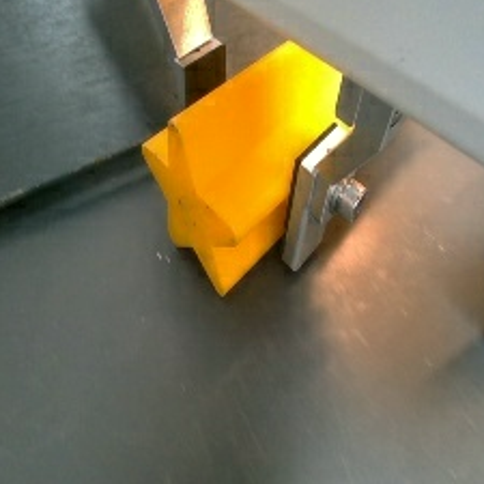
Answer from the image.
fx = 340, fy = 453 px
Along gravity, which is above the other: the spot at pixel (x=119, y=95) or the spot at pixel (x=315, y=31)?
spot at pixel (x=315, y=31)
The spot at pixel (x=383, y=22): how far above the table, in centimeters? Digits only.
8.6
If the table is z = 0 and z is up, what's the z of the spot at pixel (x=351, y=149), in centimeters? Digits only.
4.9
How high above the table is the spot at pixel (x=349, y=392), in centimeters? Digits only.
0.0
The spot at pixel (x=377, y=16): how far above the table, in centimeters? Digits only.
8.6
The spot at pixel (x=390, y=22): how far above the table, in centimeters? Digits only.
8.6
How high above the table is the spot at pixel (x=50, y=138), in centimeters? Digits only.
2.0
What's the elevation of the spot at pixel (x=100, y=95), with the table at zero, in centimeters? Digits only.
2.6
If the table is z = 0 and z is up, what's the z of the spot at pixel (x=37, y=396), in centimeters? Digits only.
0.0
